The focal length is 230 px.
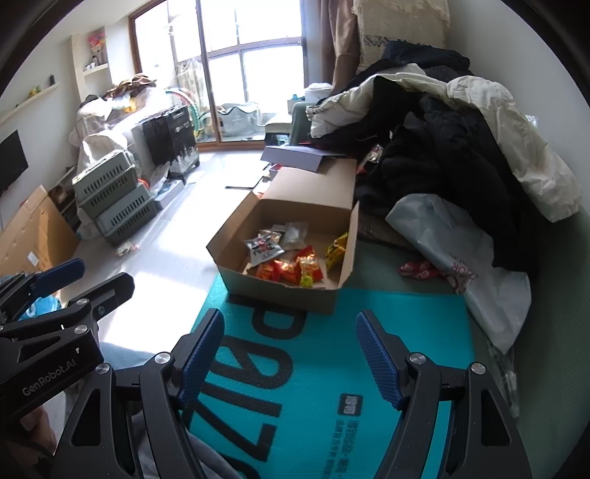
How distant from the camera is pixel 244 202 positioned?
20.34 inches

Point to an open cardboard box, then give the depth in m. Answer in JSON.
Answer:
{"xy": [280, 295], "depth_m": 0.411}

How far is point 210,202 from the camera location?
58.62 inches

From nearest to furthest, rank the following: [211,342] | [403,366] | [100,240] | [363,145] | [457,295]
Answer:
1. [403,366]
2. [211,342]
3. [457,295]
4. [363,145]
5. [100,240]

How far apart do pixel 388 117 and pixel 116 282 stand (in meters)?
0.685

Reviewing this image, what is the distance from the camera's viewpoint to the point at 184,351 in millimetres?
84

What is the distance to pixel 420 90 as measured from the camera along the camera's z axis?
431 mm

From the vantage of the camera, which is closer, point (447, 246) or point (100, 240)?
point (447, 246)

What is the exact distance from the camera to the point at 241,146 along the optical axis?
2161mm

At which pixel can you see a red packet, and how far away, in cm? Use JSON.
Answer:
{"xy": [419, 269], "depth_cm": 46.3}

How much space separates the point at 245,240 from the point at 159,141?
5.294 feet

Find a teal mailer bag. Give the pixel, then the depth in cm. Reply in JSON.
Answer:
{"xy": [332, 369], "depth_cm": 34.8}

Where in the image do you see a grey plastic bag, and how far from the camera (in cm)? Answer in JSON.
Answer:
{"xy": [468, 258], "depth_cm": 40.9}

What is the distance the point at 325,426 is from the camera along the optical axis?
27.6cm

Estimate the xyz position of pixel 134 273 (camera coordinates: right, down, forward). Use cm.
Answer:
(-88.9, 12.3, 107.2)

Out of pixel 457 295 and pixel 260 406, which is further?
pixel 457 295

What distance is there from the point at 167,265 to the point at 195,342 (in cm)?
118.8

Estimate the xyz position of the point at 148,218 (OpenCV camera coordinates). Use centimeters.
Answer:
(-101.4, -23.5, 138.1)

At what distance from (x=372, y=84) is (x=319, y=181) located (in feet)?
1.135

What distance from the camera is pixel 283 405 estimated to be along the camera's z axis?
30.7 centimetres

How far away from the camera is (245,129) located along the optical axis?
242.6cm
